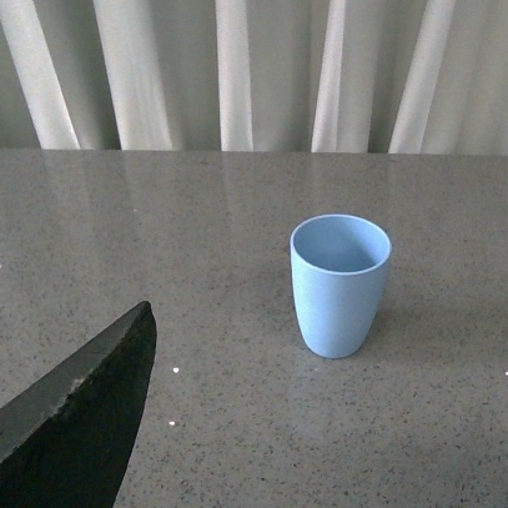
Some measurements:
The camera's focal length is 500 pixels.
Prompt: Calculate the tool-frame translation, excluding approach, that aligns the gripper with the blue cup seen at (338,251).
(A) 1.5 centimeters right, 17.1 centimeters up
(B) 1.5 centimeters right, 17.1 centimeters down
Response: (B)

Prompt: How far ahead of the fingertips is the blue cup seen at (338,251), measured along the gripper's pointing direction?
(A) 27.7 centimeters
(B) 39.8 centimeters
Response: (A)

